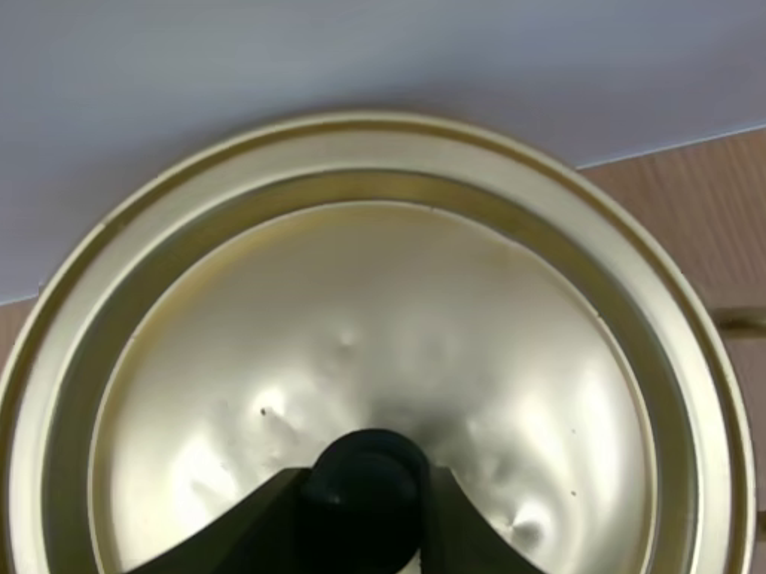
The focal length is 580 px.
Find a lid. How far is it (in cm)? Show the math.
Location: (327, 277)
Opposite edges: (16, 348), (740, 414)
Size in the image = sqrt((740 - 16)**2 + (414 - 348)**2) = 727 px
True size ~ 17.6 cm
Distance = focal length * true size / size in the image = 580 * 17.6 / 727 = 14.0 cm
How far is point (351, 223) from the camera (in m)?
0.154
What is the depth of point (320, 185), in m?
0.150
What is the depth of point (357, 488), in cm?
11.5
